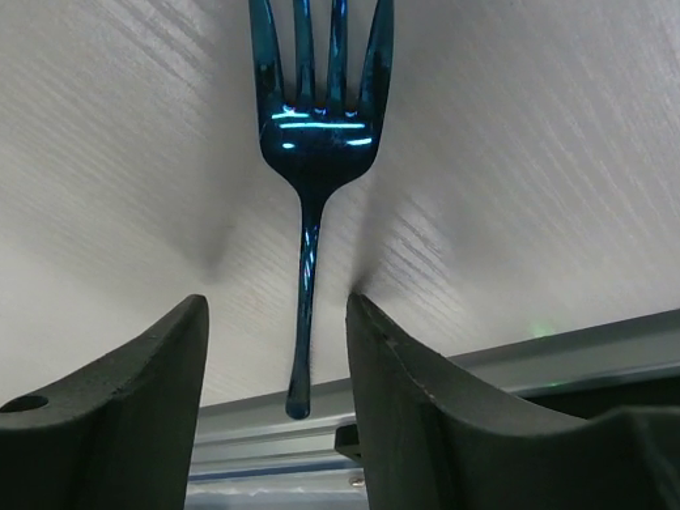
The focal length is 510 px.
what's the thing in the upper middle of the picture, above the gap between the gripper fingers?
it's a shiny dark blue fork.
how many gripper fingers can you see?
two gripper fingers
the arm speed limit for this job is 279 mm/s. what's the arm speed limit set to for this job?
it's set to 279 mm/s.
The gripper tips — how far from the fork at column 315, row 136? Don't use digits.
six centimetres
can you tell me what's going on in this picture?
a shiny dark blue fork lies on a pale, lightly streaked surface with a metallic edge, while two dark gripper fingers reach in from the bottom.
